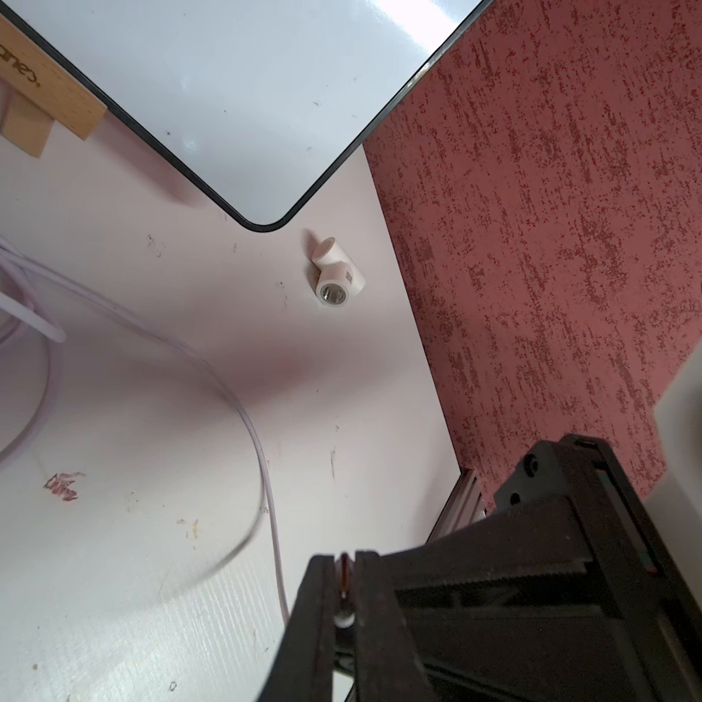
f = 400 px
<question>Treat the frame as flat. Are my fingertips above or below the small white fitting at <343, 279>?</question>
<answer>Below</answer>
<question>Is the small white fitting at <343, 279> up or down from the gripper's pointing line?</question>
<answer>Down</answer>
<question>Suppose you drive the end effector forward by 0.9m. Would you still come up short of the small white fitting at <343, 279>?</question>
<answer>No</answer>
